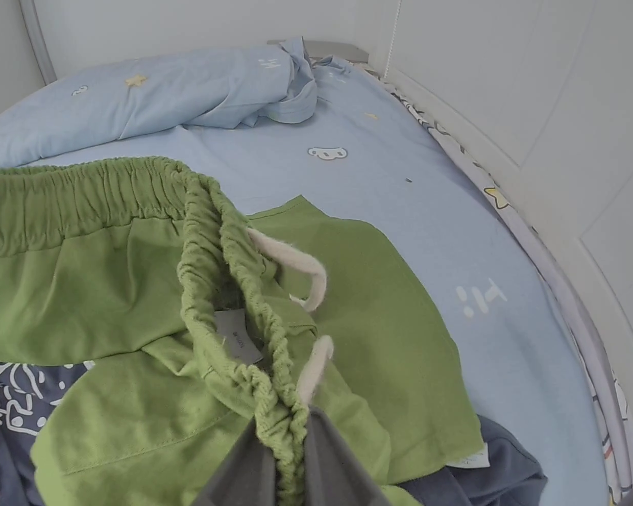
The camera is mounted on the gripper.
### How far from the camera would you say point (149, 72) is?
13.5 in

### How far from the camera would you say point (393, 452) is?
4.5 in

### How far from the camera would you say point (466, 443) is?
4.4 in

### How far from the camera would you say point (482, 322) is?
8.1 in

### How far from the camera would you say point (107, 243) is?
3.8 in

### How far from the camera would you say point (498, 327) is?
8.0 in

